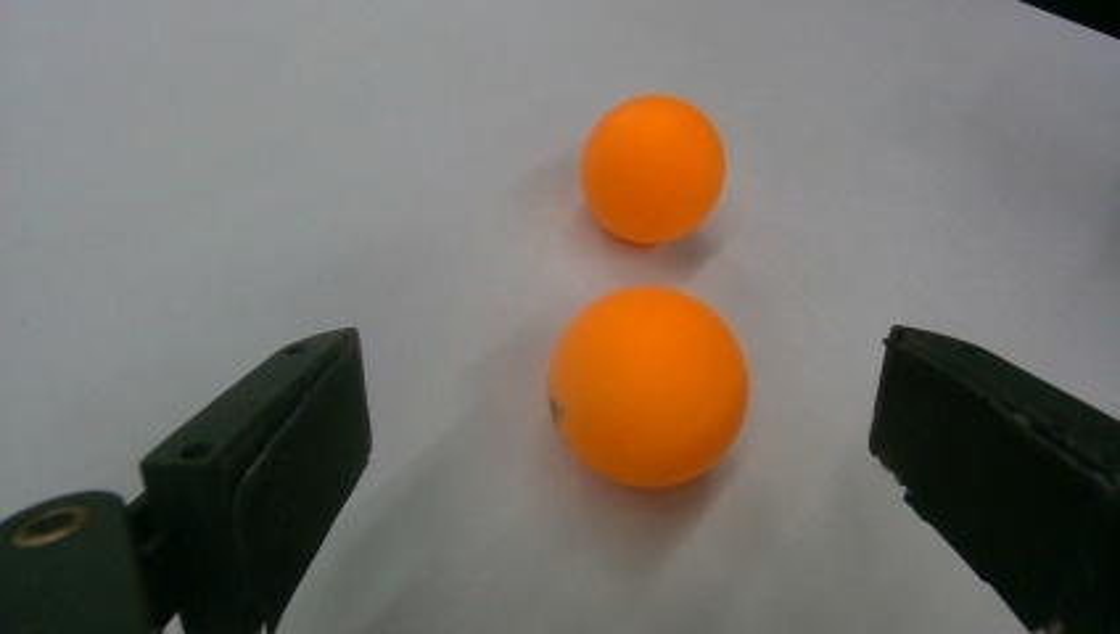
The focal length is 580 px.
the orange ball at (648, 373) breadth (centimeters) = 4
